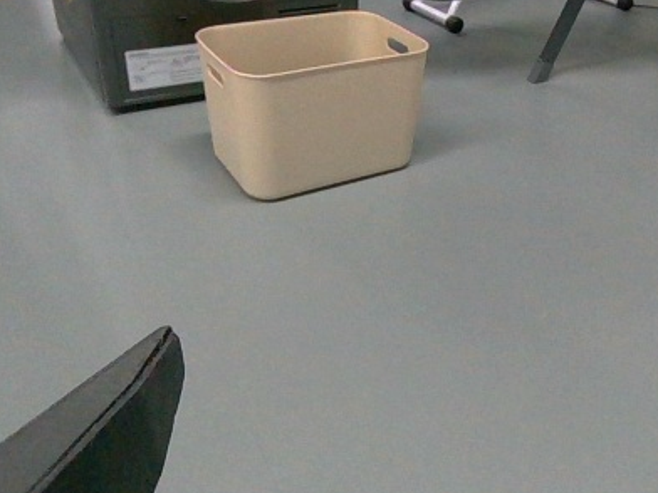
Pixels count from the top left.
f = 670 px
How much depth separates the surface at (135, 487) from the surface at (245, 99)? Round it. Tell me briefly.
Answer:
101 centimetres.
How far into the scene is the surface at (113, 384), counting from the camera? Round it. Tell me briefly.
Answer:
Approximately 9 centimetres.
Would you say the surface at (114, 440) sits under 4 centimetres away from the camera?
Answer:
no
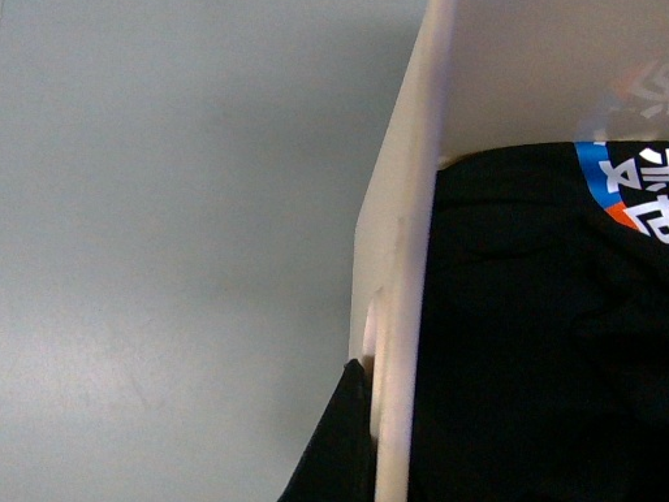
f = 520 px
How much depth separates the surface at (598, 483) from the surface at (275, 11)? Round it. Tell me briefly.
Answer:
7 centimetres.
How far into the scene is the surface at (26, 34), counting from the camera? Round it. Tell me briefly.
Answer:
Approximately 29 centimetres.
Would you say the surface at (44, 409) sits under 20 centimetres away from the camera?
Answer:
no
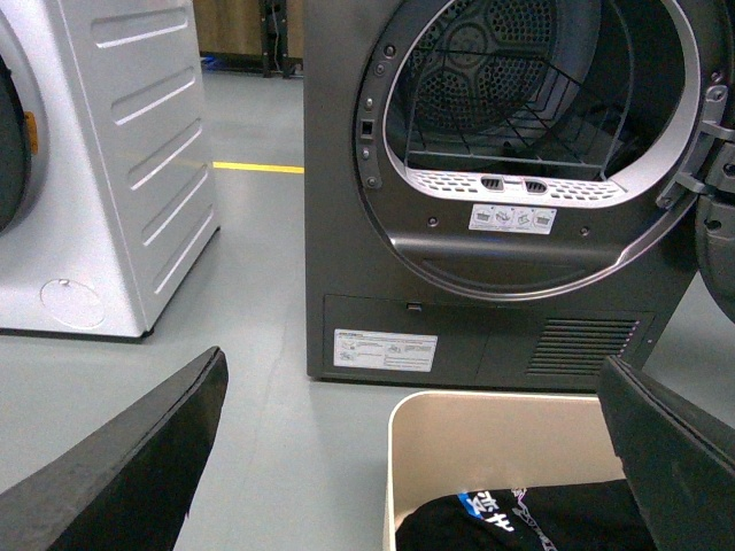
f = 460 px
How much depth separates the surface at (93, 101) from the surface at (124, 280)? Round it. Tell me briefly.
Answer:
11 centimetres.
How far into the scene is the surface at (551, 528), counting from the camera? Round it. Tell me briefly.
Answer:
Approximately 55 centimetres.
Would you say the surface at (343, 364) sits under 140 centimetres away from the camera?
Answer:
yes
